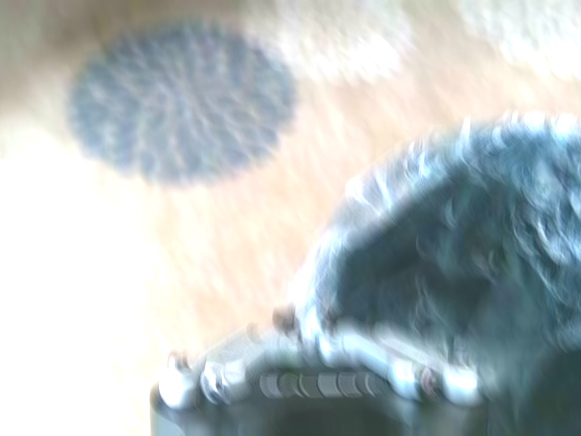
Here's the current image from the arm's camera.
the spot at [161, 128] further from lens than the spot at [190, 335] yes
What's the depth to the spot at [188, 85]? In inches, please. about 27.7 in
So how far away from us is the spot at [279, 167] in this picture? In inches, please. about 24.7 in
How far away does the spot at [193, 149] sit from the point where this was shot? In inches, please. about 24.9 in
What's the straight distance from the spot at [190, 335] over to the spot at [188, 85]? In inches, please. about 16.6 in
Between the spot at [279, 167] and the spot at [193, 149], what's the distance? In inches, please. about 5.2 in
